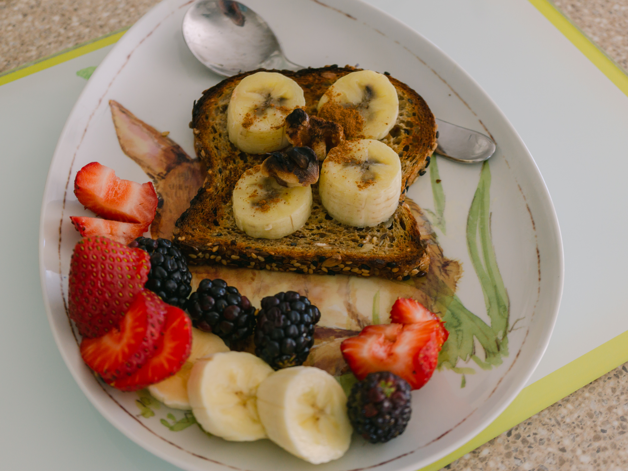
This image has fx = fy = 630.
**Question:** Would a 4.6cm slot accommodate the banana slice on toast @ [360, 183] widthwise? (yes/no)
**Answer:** yes

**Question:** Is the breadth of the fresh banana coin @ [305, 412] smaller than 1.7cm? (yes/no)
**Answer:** no

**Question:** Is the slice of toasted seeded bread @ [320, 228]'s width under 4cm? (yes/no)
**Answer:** no

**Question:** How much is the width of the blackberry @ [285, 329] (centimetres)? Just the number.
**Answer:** 2.1

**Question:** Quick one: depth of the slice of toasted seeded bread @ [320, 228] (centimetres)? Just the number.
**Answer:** 27.0

